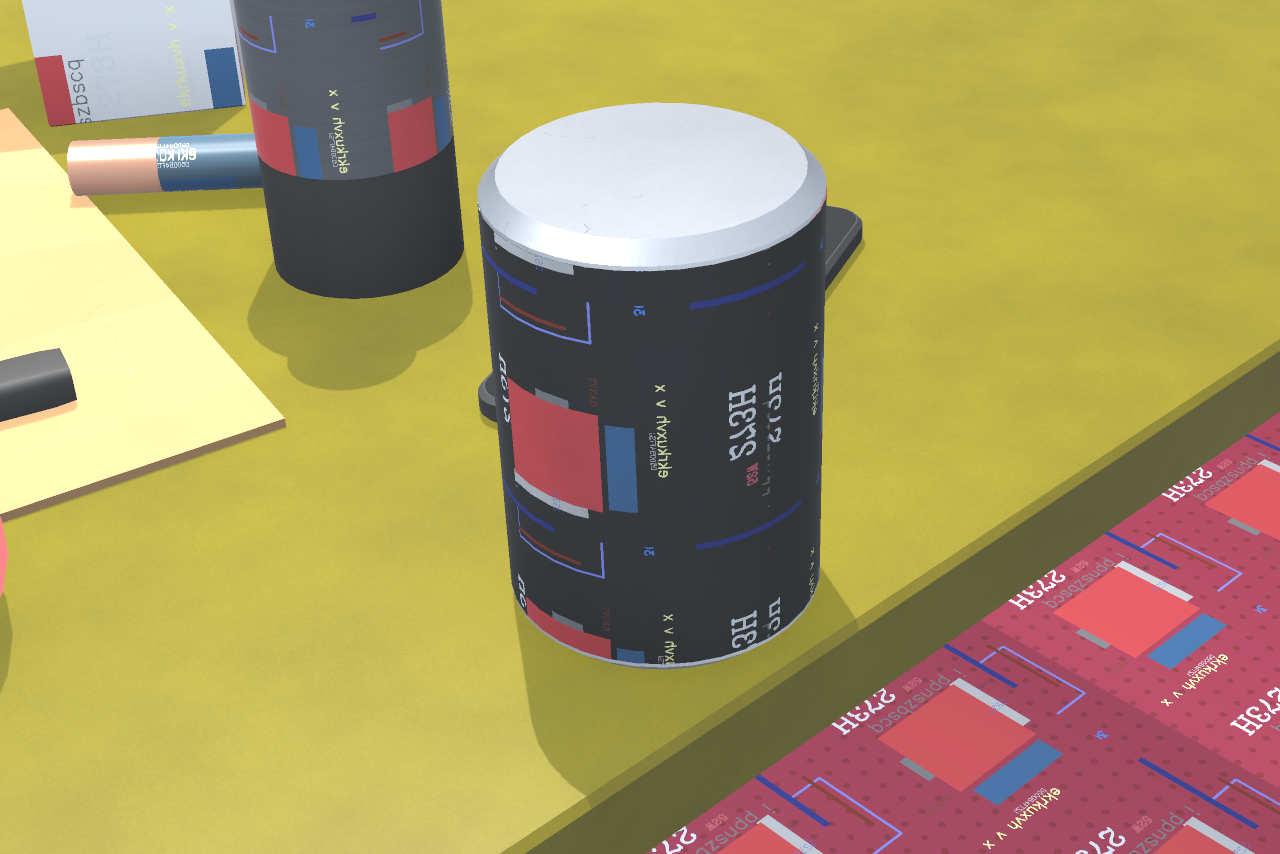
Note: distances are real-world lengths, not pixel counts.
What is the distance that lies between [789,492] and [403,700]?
0.323ft

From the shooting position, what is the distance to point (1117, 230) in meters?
0.613

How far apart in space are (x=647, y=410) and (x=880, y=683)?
0.368 ft

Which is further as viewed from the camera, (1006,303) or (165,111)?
(165,111)

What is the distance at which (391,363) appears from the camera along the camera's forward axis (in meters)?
0.561

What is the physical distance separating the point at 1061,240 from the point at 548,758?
10.83 inches

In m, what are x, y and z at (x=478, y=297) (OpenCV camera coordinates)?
(-0.049, -0.039, 0.591)

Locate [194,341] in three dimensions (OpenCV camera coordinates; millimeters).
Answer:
(-130, -25, 570)

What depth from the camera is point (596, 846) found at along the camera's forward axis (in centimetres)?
41.5

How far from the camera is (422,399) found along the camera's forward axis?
0.544m

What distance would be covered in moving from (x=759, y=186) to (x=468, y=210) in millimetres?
255

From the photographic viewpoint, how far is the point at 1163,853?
1279 millimetres

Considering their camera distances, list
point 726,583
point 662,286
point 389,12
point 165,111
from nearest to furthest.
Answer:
point 662,286 < point 726,583 < point 389,12 < point 165,111

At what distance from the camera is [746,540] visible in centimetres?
42.4

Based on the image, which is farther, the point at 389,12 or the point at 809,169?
the point at 389,12

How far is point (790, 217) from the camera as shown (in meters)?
0.393

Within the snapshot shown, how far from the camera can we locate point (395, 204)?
22.83 inches
